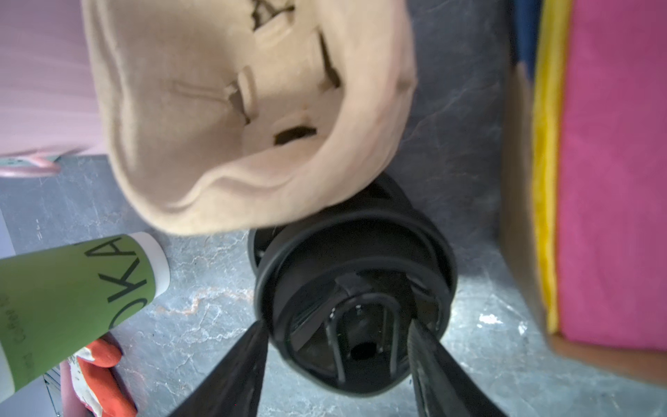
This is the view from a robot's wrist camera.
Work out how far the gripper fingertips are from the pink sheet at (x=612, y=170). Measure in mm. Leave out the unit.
93
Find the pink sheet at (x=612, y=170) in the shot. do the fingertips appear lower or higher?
lower
